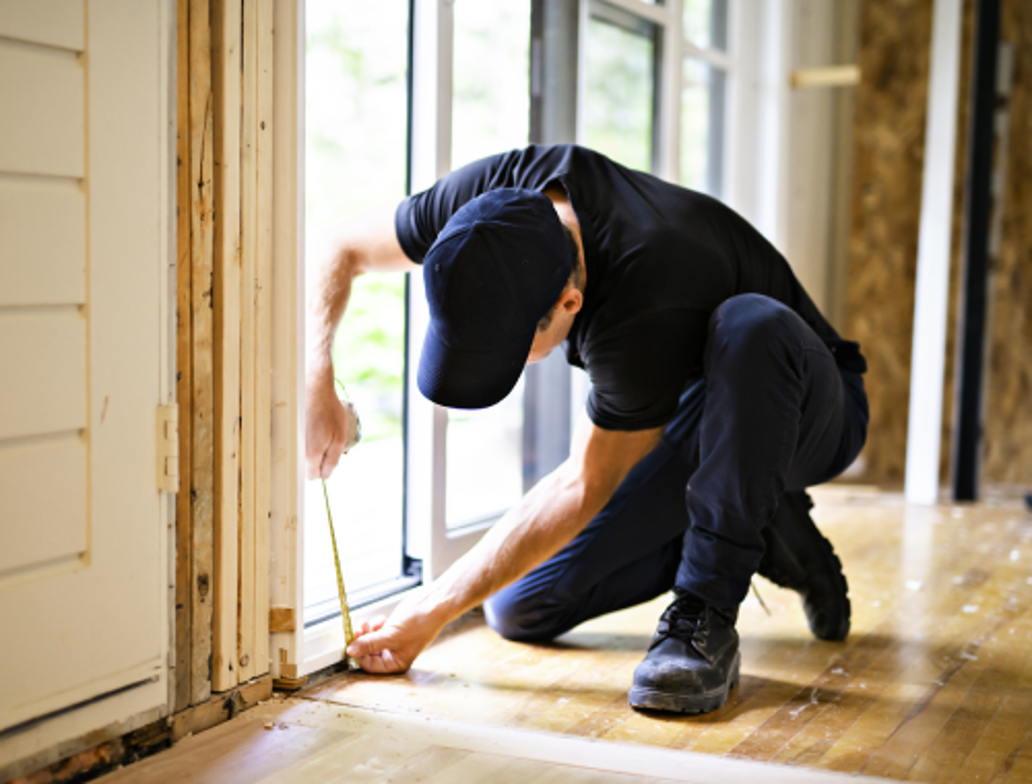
Tell me the distance between the camera and the navy blue t-shirt. Reply in plain English.
I'd estimate 2.23 m.
How long would a straight line from the yellow tape measure near (333, 537) to the kneeling man near (649, 421) be? Reply in plain English.
Approximately 0.49 m.
does the yellow tape measure near (333, 537) exceed 1 m in distance from the camera
yes
Which is nearest the camera out of the spot at (95, 232) and the kneeling man? Reply in plain English.
Looks like the spot at (95, 232).
The black baseball cap is how far from the camera? Reply in plain English.
About 2.07 m.
Find which of the spot at (153, 452) and the spot at (405, 576) lies farther from the camera. Reply in plain English.
I think the spot at (405, 576).
